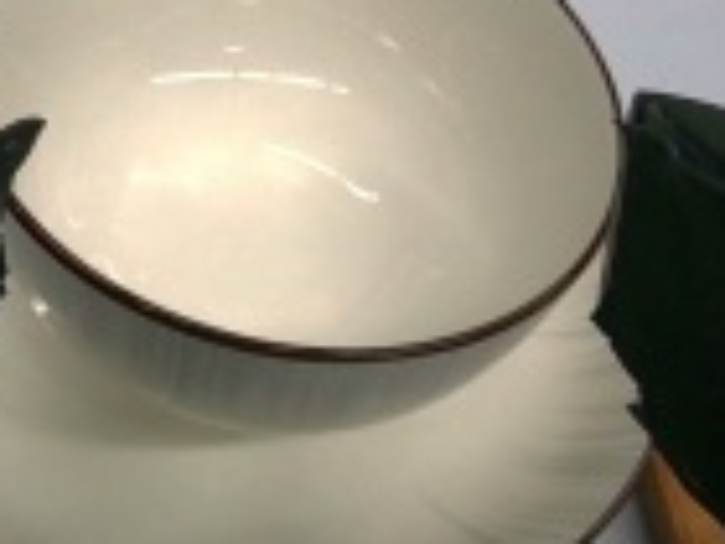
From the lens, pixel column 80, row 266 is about 16.0 centimetres away.
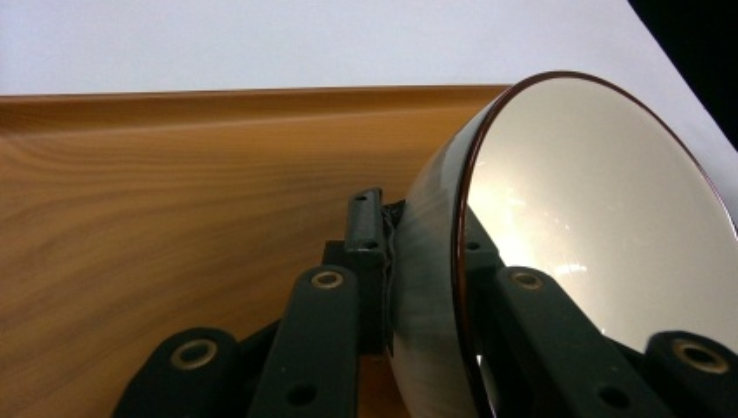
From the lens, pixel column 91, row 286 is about 11.8 centimetres away.
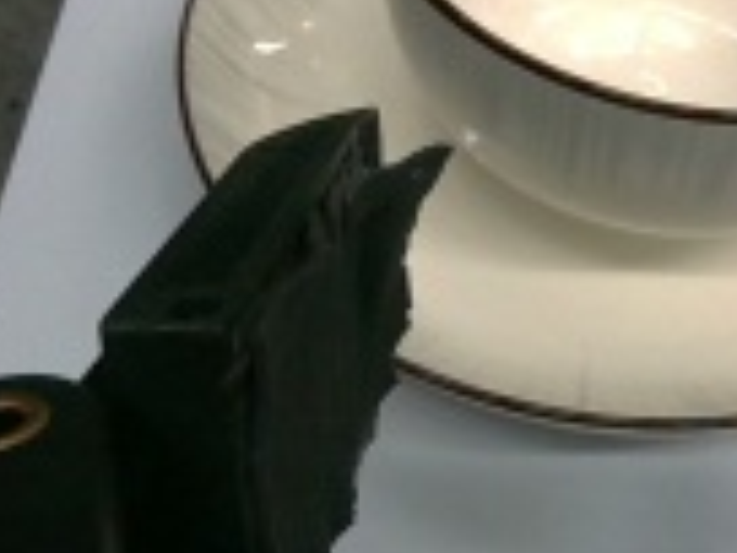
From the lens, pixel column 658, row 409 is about 20.5 centimetres away.
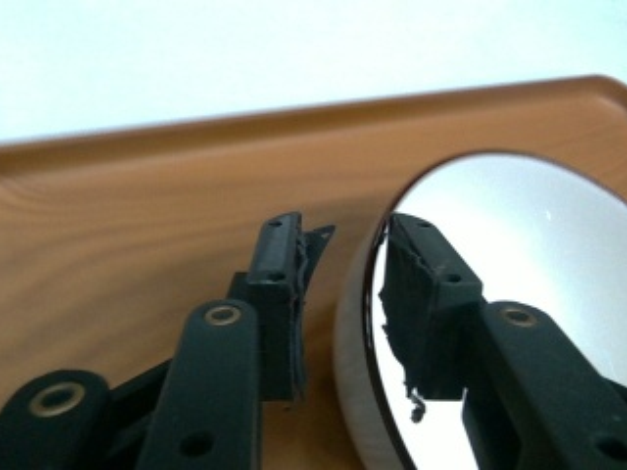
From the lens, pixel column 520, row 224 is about 16.9 centimetres away.
